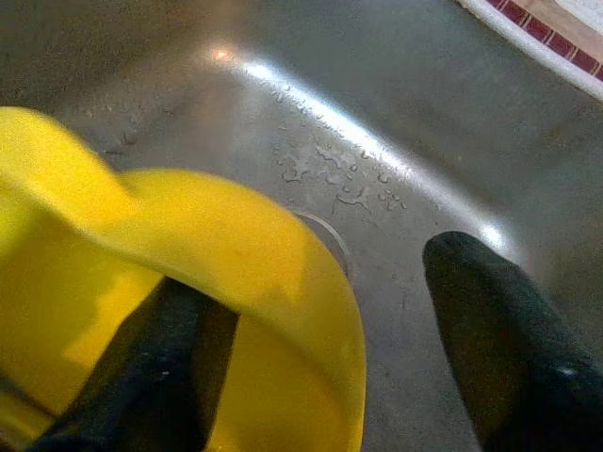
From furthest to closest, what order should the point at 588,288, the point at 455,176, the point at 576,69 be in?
1. the point at 455,176
2. the point at 588,288
3. the point at 576,69

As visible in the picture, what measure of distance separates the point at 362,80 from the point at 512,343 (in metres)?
0.286

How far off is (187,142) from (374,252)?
0.567ft

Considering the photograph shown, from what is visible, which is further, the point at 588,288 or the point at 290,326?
the point at 588,288

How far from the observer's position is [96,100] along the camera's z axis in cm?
26.0

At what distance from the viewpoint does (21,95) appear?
21.9 cm

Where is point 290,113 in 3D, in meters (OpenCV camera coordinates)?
(-0.008, -0.097, 0.341)

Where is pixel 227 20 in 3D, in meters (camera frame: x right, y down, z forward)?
(-0.058, -0.162, 0.303)

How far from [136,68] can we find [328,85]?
0.506 ft

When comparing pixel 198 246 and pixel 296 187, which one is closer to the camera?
pixel 198 246

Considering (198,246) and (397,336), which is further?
(397,336)

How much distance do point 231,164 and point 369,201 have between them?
0.123 metres

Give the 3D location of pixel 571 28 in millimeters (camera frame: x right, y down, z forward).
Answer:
(198, -141, 274)

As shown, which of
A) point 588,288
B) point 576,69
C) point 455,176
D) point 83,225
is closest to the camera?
point 83,225

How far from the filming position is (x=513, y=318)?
6.4 centimetres

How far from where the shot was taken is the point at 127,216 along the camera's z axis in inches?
2.90

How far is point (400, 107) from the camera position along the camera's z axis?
31.4 cm

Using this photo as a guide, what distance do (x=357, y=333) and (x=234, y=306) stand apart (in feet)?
0.133

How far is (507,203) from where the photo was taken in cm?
32.0

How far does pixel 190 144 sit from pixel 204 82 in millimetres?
61

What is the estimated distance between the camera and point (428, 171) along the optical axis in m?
0.340

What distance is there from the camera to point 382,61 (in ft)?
0.964

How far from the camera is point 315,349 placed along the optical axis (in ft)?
0.270
